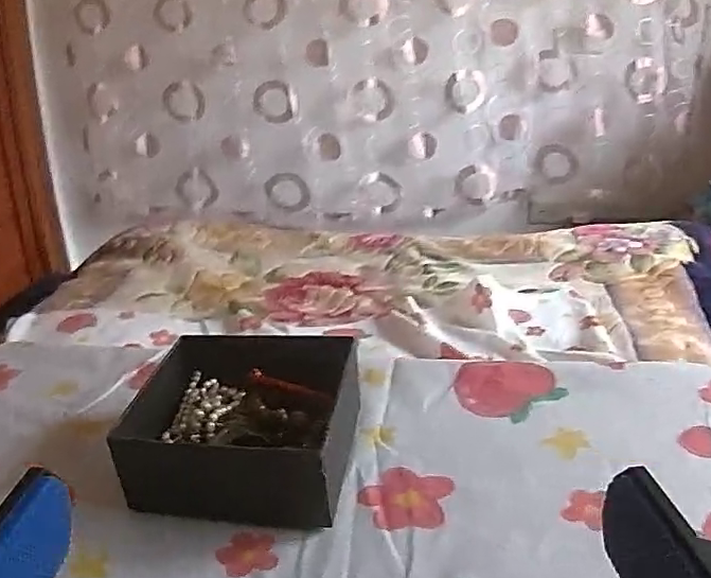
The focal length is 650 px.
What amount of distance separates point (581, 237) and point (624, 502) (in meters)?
1.400

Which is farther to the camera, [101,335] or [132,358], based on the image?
[101,335]

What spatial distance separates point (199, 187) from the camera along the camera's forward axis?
226.7 cm

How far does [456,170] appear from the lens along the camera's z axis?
2.160m

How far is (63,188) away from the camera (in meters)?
2.314

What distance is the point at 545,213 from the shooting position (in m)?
2.177

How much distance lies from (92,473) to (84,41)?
6.939ft

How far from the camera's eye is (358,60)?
204.1 centimetres

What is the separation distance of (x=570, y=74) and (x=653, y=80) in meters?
0.287

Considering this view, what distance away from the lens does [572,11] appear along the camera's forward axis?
1.886 m

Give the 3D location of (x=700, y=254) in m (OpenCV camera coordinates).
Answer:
(0.757, -0.077, 1.287)

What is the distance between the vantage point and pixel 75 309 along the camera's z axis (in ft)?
3.881

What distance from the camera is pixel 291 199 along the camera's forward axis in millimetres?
2254

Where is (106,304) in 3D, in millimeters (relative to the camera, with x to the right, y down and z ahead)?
(-477, 30, 1189)

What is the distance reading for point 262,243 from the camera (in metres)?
1.514

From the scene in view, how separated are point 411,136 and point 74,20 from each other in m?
1.277

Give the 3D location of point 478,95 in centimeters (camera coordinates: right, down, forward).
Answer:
(40.5, -63.2, 205.2)

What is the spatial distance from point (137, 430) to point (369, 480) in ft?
0.471

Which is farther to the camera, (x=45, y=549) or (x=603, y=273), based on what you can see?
(x=603, y=273)

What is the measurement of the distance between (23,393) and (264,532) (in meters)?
0.274

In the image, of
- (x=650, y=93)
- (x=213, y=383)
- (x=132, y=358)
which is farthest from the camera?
(x=650, y=93)

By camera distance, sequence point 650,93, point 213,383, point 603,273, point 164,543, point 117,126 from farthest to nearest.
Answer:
point 117,126, point 650,93, point 603,273, point 213,383, point 164,543
